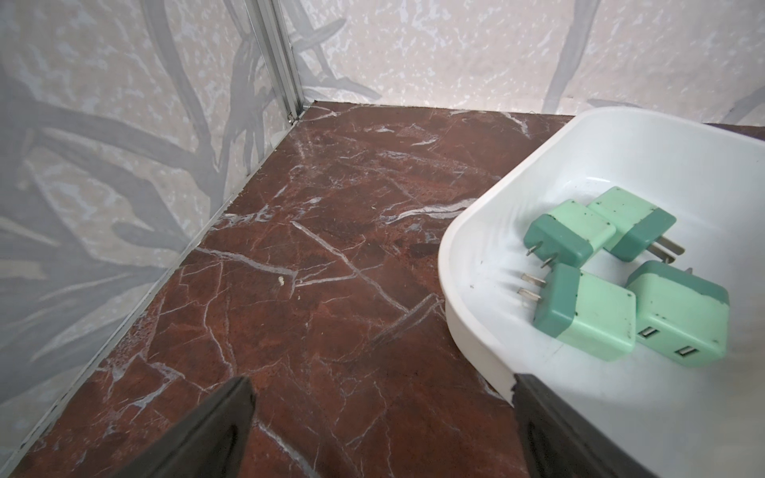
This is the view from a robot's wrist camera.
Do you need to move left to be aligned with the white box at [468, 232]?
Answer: no
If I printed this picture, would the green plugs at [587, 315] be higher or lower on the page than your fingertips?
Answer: higher
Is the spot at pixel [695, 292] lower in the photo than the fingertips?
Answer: no
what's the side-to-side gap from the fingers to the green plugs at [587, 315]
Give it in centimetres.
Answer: right by 11.9
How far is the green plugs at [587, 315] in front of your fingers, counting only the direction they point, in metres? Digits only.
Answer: 0.057
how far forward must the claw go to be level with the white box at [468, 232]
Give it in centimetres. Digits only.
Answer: 9.1
